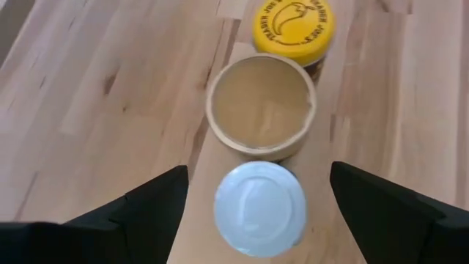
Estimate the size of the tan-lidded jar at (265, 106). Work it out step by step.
True size ≈ 5.7 cm
Endpoints: (213, 81), (309, 128)
Apparent size = √((309 − 213)² + (128 − 81)²) = 107 px
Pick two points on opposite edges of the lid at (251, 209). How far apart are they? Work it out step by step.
True size ≈ 4.4 cm
Endpoints: (215, 209), (305, 209)
Apparent size = 305 − 215 = 90 px
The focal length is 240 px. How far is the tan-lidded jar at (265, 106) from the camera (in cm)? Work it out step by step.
Depth = focal length × true size / apparent size = 240 × 5.7 / 107 = 12.8 cm
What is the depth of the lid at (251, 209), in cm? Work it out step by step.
Depth = focal length × true size / apparent size = 240 × 4.4 / 90 = 11.7 cm
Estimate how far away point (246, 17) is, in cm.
27.9
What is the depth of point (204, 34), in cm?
28.1
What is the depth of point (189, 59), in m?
0.27
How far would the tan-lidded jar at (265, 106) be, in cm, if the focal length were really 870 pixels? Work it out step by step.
Depth = focal length × true size / apparent size = 870 × 5.7 / 107 = 46.3 cm
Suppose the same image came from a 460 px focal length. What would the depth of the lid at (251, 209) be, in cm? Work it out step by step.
Depth = focal length × true size / apparent size = 460 × 4.4 / 90 = 22.5 cm
